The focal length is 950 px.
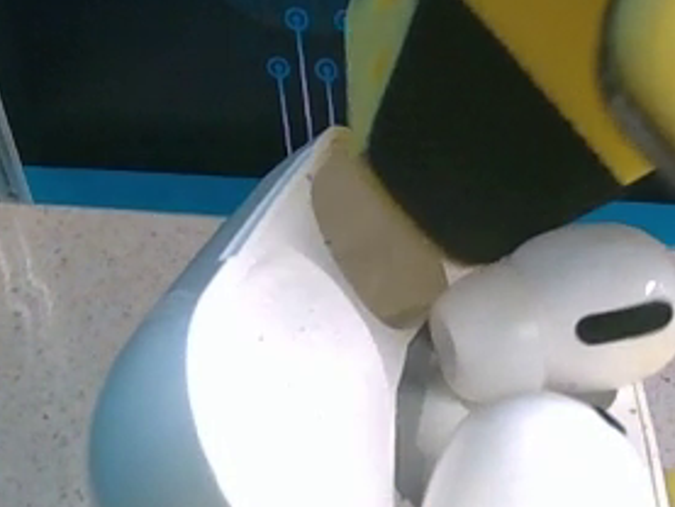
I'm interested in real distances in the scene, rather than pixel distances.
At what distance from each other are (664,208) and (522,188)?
0.639 m

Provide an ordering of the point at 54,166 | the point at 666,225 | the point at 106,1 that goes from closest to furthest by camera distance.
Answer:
the point at 666,225
the point at 106,1
the point at 54,166

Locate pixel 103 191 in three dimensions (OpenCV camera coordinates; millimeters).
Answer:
(-182, -51, 797)

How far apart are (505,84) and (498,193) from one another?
1.1cm

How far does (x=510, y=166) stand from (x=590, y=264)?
0.041 feet

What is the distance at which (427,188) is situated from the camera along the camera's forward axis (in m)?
0.082

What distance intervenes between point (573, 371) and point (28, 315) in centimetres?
60.9

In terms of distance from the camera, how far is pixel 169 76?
2.433ft

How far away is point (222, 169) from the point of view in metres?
0.780

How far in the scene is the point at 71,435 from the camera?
557 millimetres

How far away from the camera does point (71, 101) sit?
781 mm

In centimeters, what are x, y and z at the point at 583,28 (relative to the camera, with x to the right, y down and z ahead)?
(2.4, -2.2, 9.1)

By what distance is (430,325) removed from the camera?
0.263 feet

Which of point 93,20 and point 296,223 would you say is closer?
point 296,223

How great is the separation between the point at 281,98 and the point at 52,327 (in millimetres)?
228

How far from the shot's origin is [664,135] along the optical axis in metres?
0.050

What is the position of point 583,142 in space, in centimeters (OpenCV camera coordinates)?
(2.4, -1.1, 8.9)

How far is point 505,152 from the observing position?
8.6 centimetres

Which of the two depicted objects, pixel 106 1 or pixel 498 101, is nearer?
pixel 498 101

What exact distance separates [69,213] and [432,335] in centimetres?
69.7

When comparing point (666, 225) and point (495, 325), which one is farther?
point (666, 225)

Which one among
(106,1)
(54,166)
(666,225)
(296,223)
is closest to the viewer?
(296,223)

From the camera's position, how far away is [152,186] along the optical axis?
791 millimetres
